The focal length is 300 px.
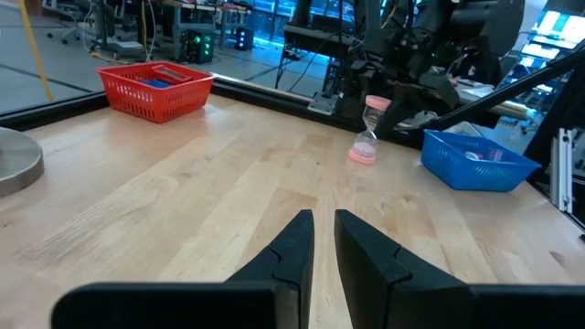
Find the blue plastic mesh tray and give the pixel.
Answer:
(457,164)

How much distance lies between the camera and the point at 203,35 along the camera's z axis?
417.3 centimetres

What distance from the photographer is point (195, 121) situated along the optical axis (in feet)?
1.556

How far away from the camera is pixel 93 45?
3496mm

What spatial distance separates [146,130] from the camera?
0.409 metres

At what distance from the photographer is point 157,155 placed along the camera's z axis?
356mm

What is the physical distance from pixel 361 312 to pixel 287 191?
0.270 metres

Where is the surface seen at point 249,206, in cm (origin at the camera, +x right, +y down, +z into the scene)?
(-4.7, 3.9, 30.5)

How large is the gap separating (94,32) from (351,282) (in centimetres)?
451.8

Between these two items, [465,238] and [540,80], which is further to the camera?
[540,80]

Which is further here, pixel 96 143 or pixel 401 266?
pixel 96 143

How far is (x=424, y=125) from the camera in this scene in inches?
22.19

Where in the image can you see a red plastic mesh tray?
(156, 101)

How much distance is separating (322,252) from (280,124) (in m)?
0.318

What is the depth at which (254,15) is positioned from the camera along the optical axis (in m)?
4.720

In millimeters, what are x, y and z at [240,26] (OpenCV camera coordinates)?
(-878, -2300, 4779)

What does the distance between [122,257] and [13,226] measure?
0.088 metres

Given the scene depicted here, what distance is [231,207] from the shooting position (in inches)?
11.73

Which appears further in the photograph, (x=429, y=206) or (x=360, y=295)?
(x=429, y=206)
